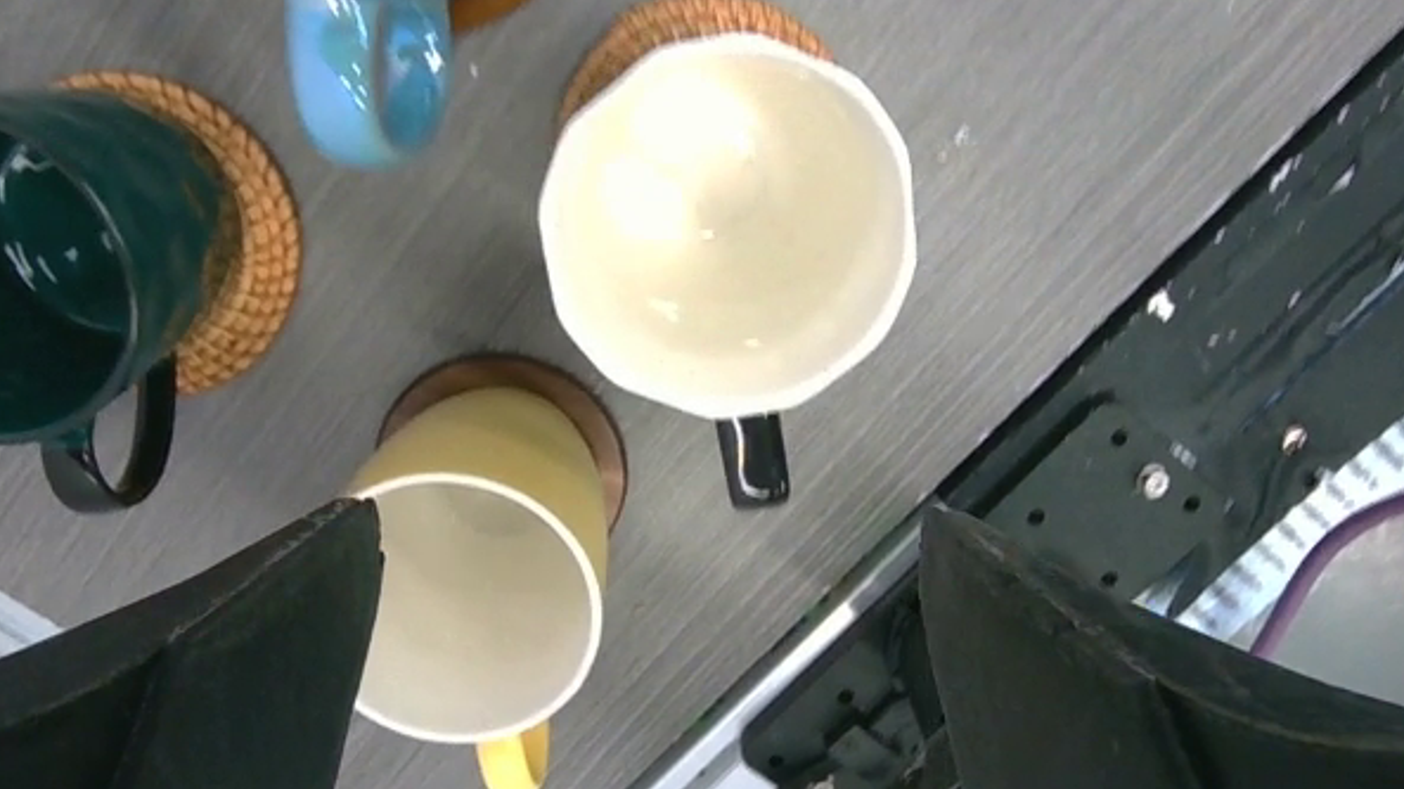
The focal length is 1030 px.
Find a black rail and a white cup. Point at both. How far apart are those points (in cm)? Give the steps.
Black rail: pixel (1177, 413), depth ≈ 36.5 cm
White cup: pixel (725, 223), depth ≈ 32.6 cm
Gap across the image ≈ 17.6 cm
Depth gap = 36.5 − 32.6 = 3.9 cm
Total distance = √(gap across the image² + depth gap²) = √(17.6² + 3.9²) = 18.0 cm
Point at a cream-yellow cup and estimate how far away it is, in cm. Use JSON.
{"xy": [477, 581], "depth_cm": 32.0}
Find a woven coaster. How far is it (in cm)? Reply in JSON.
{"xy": [240, 223], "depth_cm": 33.4}
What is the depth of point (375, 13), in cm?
21.8
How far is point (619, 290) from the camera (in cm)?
24.1
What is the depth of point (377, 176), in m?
0.337
